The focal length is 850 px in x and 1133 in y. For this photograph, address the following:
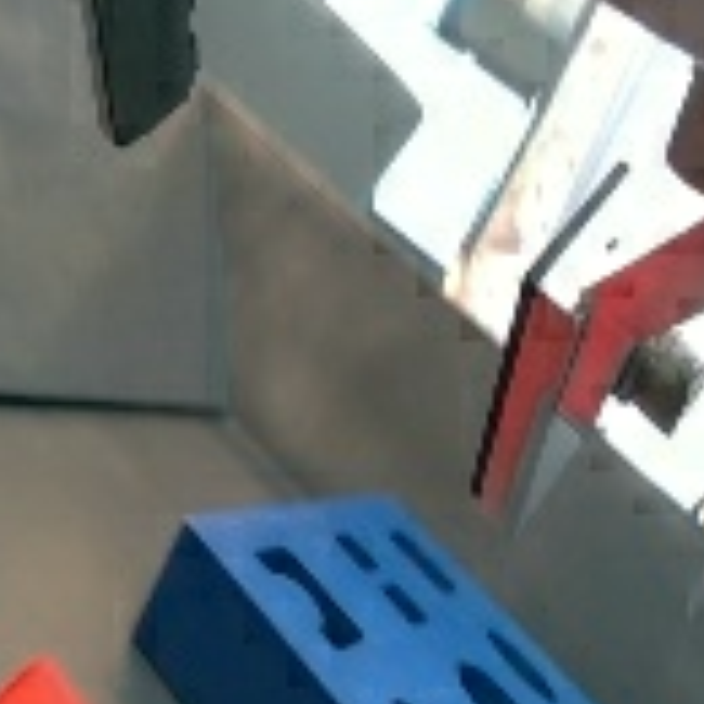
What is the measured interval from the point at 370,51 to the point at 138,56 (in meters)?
0.679

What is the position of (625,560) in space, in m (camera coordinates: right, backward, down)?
(0.173, -0.551, 0.100)

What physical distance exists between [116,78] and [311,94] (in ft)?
2.264

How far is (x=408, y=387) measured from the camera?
608 mm

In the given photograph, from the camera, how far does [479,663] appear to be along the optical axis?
0.433 m

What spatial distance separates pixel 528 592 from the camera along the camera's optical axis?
561 mm

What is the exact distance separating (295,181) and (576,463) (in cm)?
26.4

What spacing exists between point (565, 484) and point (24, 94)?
38.6cm

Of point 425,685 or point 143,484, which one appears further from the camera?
point 143,484

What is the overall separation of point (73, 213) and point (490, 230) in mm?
335

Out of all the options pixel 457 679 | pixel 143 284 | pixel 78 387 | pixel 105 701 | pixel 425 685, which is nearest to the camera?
pixel 105 701

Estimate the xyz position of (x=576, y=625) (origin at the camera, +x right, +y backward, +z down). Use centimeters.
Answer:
(14.4, -55.0, 13.2)

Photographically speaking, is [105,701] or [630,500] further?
[630,500]

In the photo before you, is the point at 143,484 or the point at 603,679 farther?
the point at 603,679

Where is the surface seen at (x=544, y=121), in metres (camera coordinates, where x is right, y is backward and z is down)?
(0.153, -0.708, -0.138)

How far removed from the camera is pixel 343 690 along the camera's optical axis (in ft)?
1.061

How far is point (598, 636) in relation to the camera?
54.6 cm

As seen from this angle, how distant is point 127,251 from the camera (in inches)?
21.86

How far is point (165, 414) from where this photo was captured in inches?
22.20

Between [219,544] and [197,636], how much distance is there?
0.098 ft

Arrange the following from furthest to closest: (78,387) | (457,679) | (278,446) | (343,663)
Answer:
(278,446) → (78,387) → (457,679) → (343,663)

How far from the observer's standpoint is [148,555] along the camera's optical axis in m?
0.418

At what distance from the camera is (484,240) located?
2.272 feet
